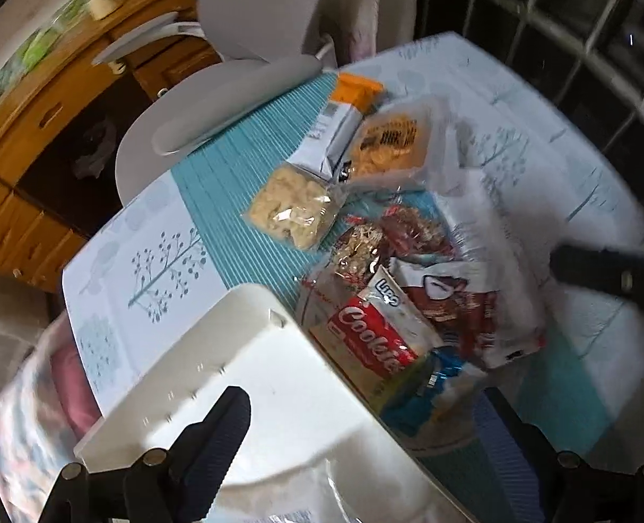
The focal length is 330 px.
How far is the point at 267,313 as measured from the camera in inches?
9.69

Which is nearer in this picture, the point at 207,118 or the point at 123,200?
the point at 207,118

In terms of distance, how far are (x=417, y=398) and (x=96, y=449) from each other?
0.909ft

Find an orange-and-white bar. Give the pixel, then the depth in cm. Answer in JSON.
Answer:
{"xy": [344, 120], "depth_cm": 30.7}

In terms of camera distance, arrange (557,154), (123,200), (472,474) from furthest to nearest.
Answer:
(123,200), (557,154), (472,474)

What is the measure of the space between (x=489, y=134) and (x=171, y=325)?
1.282 ft

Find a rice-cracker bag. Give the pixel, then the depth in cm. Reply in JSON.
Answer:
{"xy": [292, 208], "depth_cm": 27.1}

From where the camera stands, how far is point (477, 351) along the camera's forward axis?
220 mm

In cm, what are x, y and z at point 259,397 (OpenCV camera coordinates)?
(-5.5, 11.1, 25.4)

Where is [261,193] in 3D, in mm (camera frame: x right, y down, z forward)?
(-55, -61, 285)

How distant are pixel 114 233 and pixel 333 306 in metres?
0.282

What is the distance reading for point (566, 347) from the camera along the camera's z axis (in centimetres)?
23.2

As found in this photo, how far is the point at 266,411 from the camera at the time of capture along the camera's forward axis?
0.250 meters

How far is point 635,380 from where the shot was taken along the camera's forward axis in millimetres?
204

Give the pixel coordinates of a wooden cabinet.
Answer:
(42, 158)

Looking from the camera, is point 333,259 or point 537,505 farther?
point 333,259

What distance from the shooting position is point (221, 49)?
685mm

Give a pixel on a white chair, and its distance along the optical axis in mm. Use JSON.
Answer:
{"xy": [234, 104], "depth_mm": 344}

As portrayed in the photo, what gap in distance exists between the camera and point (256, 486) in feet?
0.710

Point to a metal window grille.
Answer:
(627, 51)

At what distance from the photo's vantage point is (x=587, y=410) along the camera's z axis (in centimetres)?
20.7

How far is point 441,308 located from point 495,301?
0.142 feet

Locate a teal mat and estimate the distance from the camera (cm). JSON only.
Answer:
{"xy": [234, 172], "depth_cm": 33.6}
